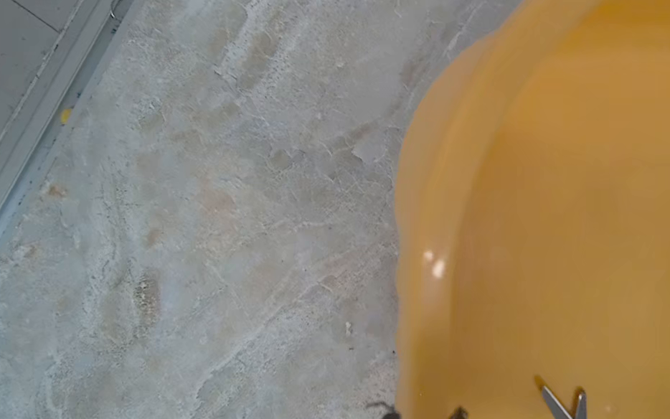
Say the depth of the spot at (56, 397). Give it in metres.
0.247 m or so.
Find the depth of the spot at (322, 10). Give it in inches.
Close to 9.8 in.
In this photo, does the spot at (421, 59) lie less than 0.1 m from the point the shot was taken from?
No
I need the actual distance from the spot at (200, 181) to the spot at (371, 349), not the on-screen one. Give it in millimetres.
Looks like 110 mm.
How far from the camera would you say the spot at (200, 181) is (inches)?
The depth is 9.8 in.
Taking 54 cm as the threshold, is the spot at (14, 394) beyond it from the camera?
No
